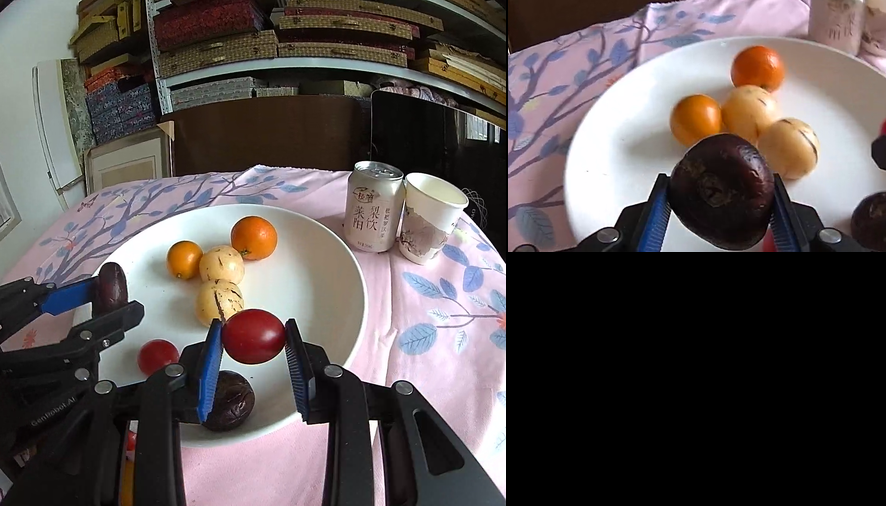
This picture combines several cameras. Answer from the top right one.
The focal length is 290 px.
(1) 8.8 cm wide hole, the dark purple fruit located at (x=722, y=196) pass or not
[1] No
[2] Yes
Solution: [2] Yes
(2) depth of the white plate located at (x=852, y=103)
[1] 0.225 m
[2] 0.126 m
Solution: [1] 0.225 m
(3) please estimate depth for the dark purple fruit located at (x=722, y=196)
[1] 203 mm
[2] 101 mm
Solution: [2] 101 mm
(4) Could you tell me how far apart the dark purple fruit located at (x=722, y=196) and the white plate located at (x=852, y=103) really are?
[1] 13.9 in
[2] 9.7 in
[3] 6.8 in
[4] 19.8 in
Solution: [3] 6.8 in
